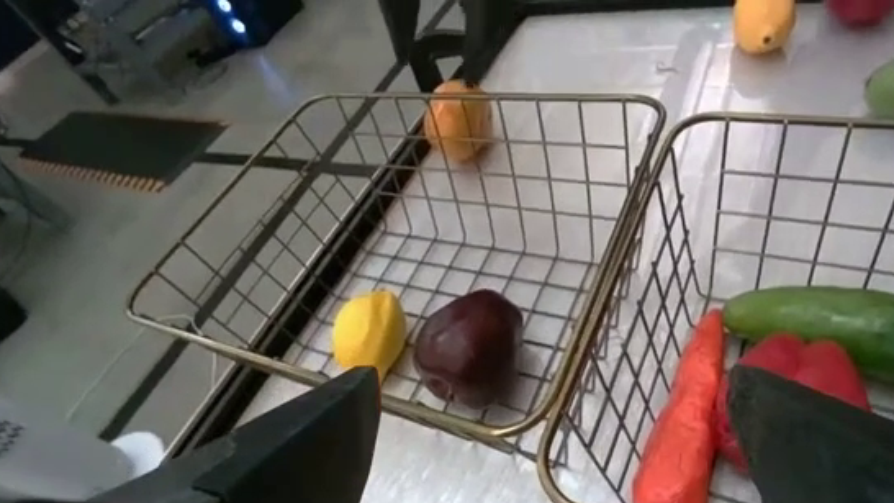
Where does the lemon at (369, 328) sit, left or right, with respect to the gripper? Left.
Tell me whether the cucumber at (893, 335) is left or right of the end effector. Right.
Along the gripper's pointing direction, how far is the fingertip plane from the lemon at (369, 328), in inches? 9.4 inches.
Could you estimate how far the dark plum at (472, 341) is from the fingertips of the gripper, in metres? 0.214 metres.
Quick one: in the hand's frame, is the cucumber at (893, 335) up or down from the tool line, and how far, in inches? 2.2 inches down.
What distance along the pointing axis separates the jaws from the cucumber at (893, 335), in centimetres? 15.7 centimetres.
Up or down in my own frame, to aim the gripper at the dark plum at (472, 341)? Down.
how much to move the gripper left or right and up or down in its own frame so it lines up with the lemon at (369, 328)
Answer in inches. 4.1 inches left, 3.4 inches down.
